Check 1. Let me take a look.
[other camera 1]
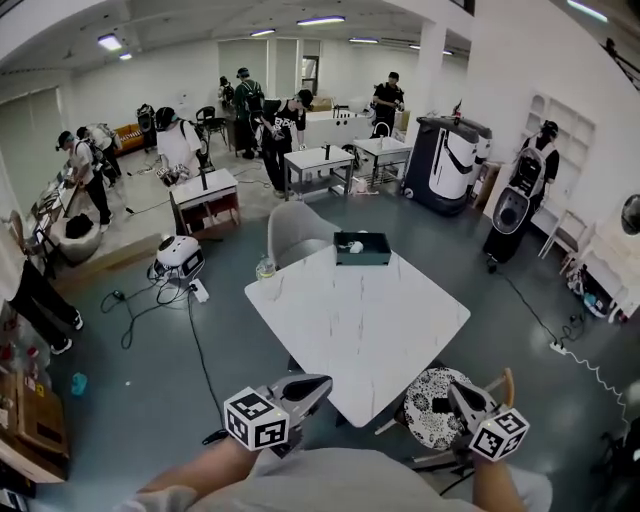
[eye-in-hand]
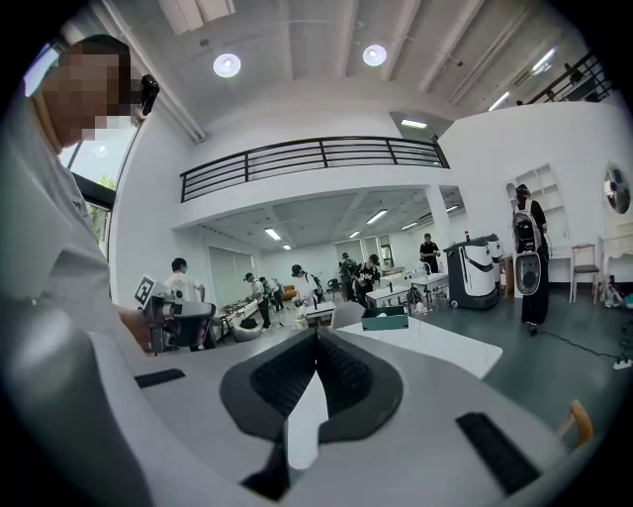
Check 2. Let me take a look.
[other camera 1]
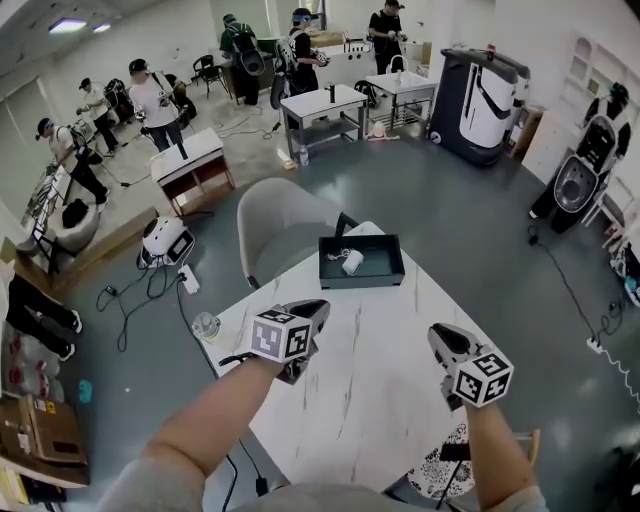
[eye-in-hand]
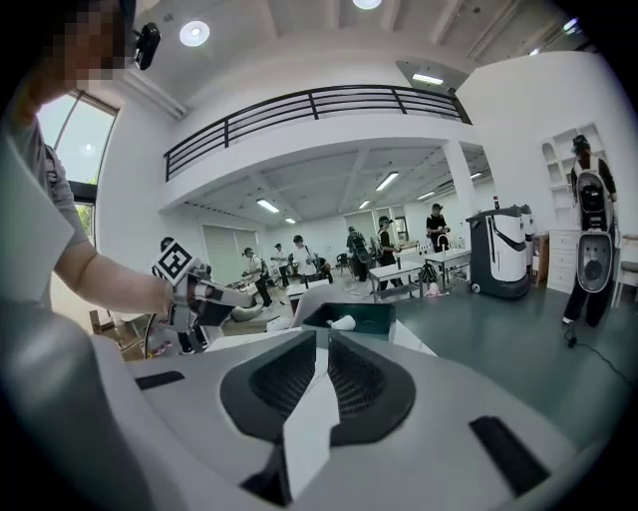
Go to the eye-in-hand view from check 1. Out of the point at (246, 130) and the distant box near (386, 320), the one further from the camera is the point at (246, 130).
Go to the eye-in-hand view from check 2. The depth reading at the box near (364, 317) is 0.46 m.
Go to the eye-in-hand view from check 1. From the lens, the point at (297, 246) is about 5.63 m away.
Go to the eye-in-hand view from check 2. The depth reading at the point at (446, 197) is 4.99 m.
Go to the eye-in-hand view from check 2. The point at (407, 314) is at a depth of 1.66 m.
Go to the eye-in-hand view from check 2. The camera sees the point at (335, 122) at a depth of 1.66 m.
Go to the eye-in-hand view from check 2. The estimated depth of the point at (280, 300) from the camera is 4.04 m.
